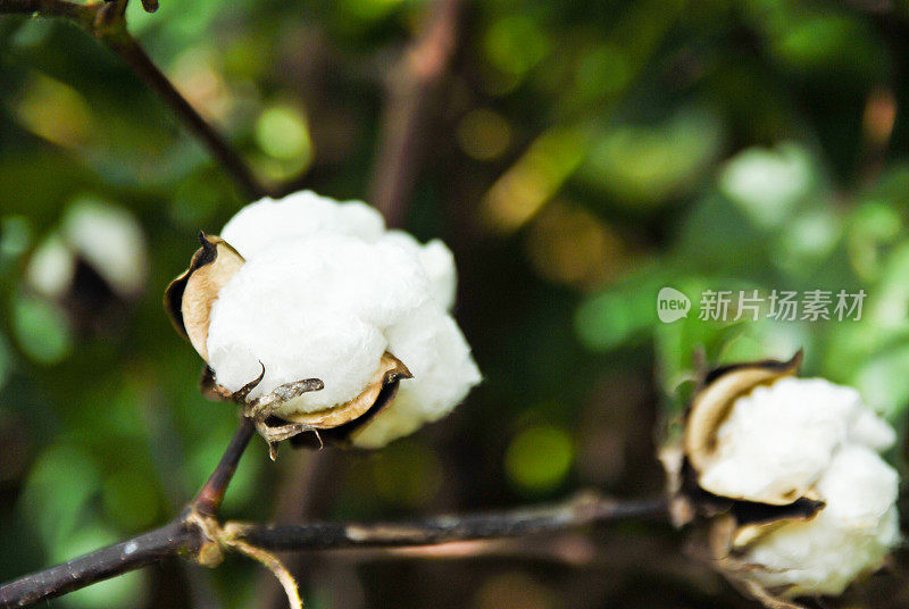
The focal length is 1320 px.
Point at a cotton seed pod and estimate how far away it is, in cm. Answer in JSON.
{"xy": [324, 322], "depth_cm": 26.0}
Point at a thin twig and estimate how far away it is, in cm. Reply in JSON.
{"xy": [449, 527], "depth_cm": 29.7}
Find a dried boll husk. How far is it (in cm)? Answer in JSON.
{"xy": [280, 400], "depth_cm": 25.6}
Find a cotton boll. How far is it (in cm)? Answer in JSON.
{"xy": [314, 315], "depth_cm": 26.1}
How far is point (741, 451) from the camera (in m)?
0.30
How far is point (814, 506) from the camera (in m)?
0.29
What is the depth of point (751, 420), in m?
0.30
